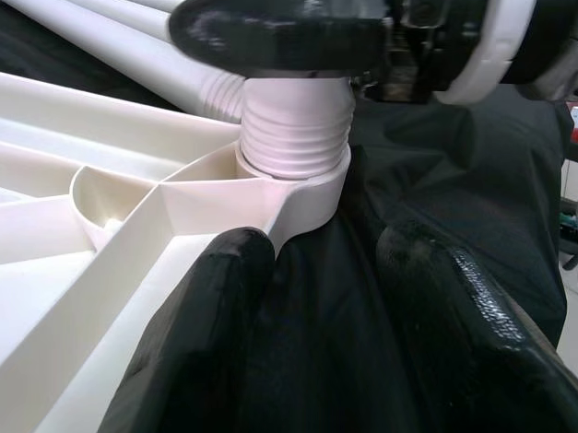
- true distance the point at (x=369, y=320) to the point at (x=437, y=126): 15 cm
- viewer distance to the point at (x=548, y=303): 16 cm
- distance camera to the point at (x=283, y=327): 14 cm
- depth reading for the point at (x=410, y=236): 8 cm
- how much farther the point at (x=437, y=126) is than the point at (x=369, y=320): 10 cm
